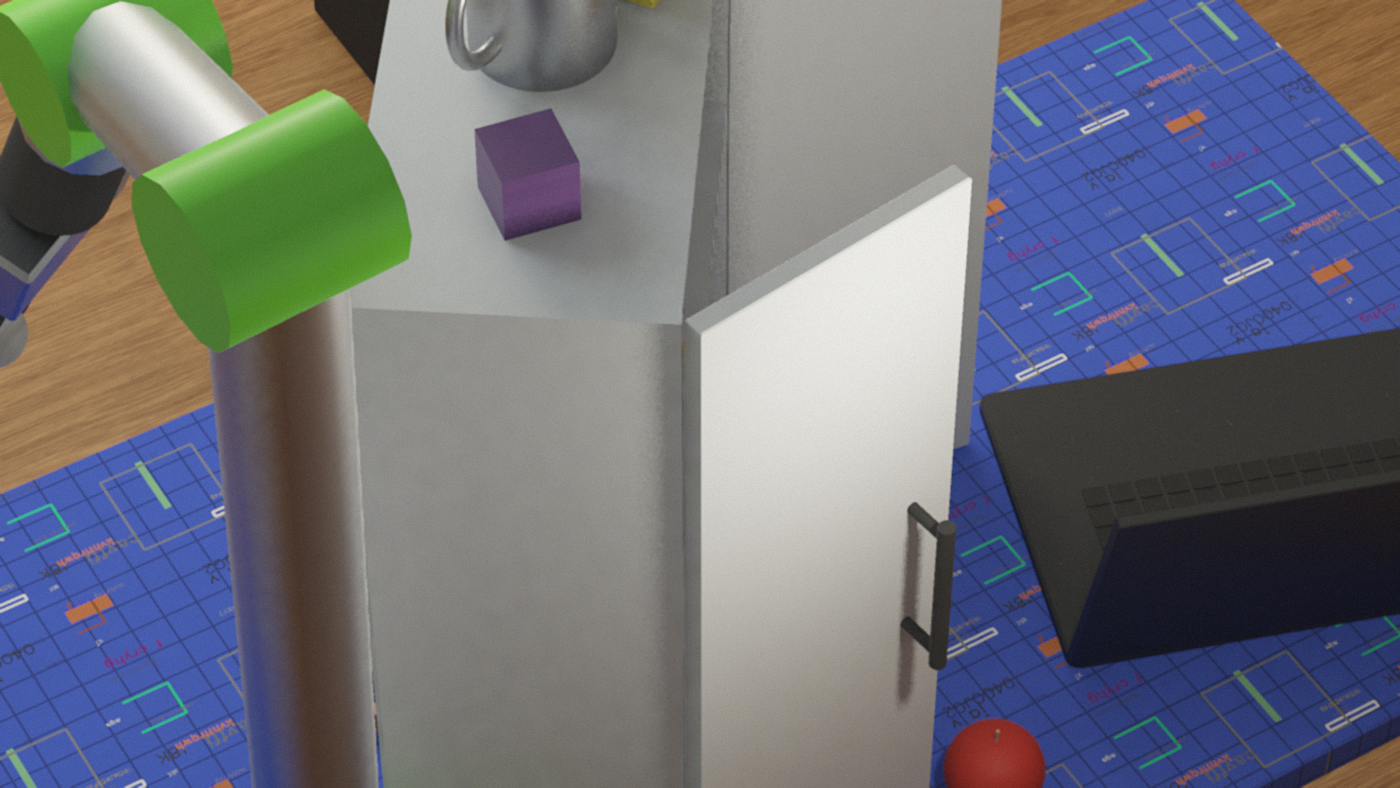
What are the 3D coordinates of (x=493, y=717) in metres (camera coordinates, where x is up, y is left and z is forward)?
(-0.187, 0.119, 2.362)

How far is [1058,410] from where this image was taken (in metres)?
2.855

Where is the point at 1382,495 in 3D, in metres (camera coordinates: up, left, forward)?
(-0.063, -0.425, 2.552)

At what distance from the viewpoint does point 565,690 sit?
7.672 feet

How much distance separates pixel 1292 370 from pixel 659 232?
2.807 ft

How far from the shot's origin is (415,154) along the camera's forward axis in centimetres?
218.7

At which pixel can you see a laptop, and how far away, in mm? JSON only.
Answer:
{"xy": [1201, 455], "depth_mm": 2827}

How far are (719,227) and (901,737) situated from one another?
1.119 ft

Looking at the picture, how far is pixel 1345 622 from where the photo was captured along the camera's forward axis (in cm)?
274.0

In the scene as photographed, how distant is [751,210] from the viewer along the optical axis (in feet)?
8.469

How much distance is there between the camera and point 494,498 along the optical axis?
221.6 cm

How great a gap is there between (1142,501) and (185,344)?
1.375 meters

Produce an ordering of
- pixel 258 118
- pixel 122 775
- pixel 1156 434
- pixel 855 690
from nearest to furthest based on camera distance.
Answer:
pixel 258 118, pixel 855 690, pixel 122 775, pixel 1156 434

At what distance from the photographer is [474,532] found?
2239 millimetres

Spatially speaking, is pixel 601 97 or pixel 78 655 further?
pixel 78 655

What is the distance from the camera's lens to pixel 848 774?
2498mm

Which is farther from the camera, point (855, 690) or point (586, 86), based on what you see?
point (855, 690)

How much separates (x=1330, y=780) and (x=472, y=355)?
162.5 cm
